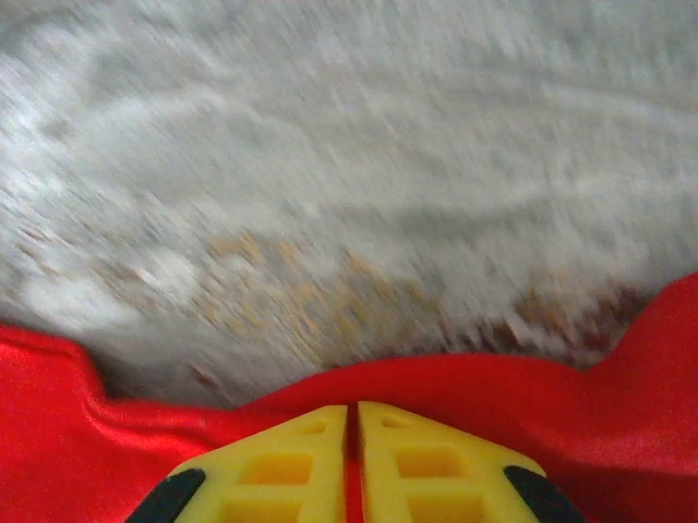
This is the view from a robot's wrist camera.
Find the depth of the point at (x=371, y=238). Answer: 0.089 m.
I'd like to know which is nearer the camera: the point at (x=185, y=429) or the point at (x=651, y=235). Answer: The point at (x=651, y=235).
Tell me if the point at (x=290, y=507) is beyond 0.03 m from the camera. Answer: Yes.
what is distance of the point at (x=111, y=246) to the camera Answer: 0.107 m.
How far does the point at (x=124, y=53) lie from the point of view of this shot? Answer: 0.097 m.
